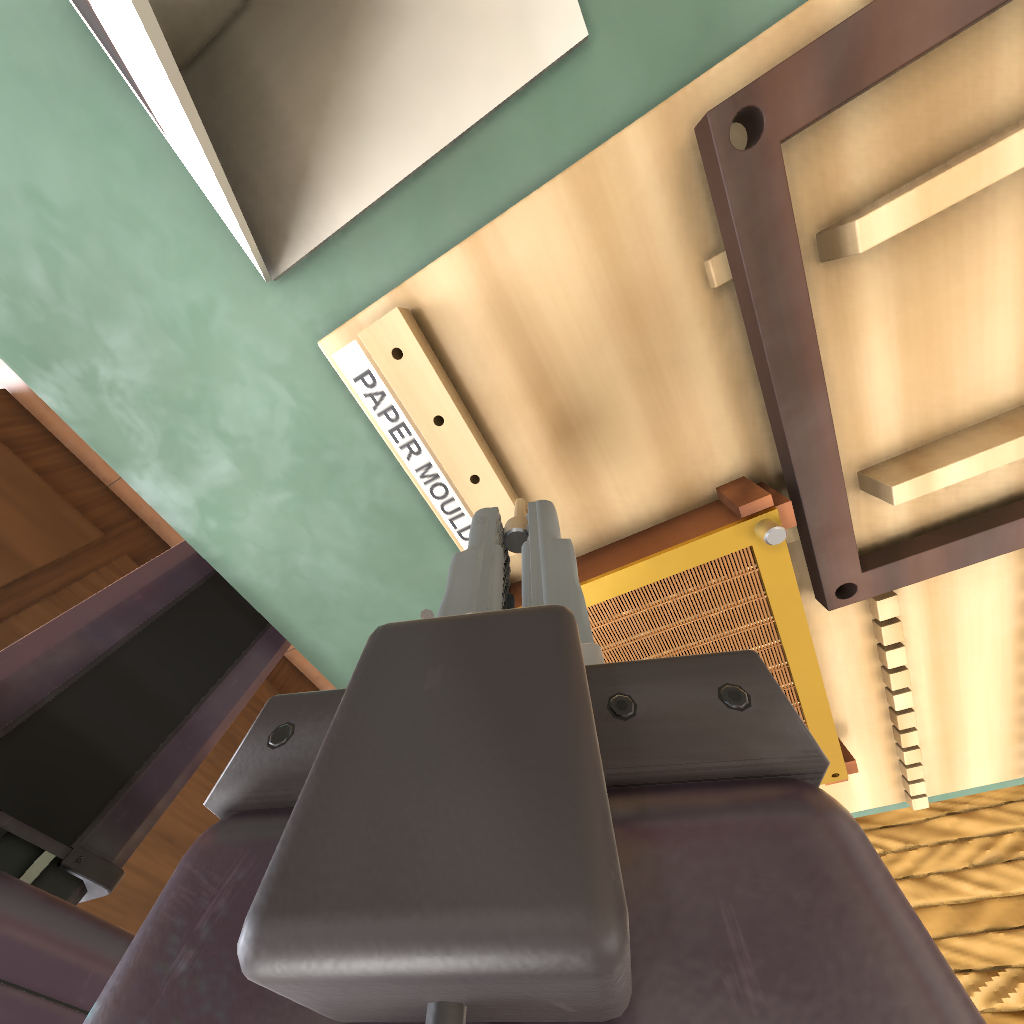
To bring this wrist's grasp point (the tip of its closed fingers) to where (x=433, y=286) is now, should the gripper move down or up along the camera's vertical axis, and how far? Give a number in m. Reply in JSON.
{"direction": "up", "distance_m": 0.130}

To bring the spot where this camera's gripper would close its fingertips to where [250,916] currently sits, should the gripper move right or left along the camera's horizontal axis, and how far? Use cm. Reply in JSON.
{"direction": "left", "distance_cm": 2.4}

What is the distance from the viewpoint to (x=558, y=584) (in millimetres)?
104

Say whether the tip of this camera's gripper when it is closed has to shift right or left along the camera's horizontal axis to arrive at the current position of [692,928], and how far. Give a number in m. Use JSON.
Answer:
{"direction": "right", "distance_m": 0.016}

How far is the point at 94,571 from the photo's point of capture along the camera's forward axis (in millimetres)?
1076

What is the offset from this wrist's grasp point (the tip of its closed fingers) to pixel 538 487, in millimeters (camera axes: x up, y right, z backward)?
(25, 15, -92)

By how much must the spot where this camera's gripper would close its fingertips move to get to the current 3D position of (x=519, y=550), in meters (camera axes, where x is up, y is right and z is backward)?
(-0.007, 0.000, 0.006)

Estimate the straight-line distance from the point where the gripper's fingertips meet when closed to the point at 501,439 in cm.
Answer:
9.6

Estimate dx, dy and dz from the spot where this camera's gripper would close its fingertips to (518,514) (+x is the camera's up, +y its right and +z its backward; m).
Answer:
(0.007, 0.000, -0.009)

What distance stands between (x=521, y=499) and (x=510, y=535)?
0.036 m

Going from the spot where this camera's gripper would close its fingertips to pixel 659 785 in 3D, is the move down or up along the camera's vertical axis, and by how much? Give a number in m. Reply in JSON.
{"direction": "down", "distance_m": 0.031}

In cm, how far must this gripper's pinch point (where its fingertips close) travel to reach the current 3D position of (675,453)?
13.5

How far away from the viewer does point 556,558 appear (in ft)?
0.375

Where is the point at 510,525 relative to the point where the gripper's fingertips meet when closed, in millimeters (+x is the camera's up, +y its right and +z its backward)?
(3, -3, 6)

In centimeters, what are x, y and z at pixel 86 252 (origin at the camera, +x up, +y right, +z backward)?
(14.5, -23.7, -21.0)

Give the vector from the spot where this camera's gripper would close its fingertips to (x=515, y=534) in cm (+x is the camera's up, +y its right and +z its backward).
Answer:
(0.0, -0.1, 0.9)

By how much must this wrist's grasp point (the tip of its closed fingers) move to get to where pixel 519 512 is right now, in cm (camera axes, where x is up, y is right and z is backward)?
(0.8, 0.1, -1.1)

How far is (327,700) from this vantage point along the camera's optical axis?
0.240 feet
